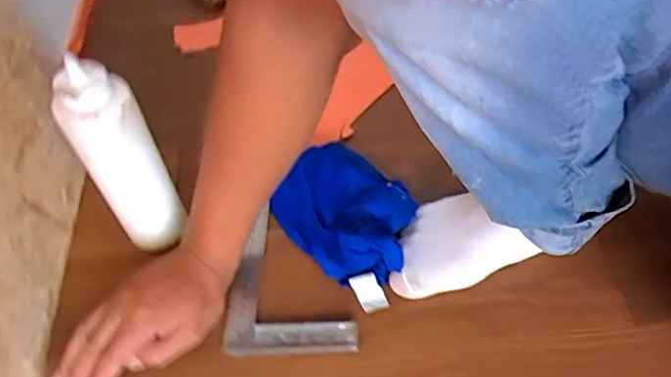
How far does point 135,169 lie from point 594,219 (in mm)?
413

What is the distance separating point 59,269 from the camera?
0.585 m

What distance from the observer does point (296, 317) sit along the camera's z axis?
1.749ft

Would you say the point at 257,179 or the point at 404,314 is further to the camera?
the point at 404,314

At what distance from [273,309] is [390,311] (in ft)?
0.370

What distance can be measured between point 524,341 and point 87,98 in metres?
0.430

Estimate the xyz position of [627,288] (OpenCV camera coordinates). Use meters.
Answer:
(0.295, 0.101, 0.535)

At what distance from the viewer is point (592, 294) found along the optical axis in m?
0.537

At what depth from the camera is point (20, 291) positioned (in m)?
0.516

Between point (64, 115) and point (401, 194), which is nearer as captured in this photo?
point (64, 115)

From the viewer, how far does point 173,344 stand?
502 mm

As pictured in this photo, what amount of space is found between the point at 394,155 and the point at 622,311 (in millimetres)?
313

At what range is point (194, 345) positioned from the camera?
51.3cm

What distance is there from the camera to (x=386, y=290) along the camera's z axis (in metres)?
0.545

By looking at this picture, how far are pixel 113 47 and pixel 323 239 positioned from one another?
0.476m

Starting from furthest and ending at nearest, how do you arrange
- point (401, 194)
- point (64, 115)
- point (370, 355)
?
1. point (401, 194)
2. point (370, 355)
3. point (64, 115)

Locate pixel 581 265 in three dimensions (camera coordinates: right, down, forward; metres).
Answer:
(0.254, 0.079, 0.552)

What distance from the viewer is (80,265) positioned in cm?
59.3

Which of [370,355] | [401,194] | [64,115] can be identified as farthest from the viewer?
[401,194]

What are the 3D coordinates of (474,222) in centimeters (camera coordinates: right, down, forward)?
(13.8, 3.4, 54.6)

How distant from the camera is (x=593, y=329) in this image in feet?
1.691

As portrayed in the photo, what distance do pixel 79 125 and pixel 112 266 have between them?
0.189 metres
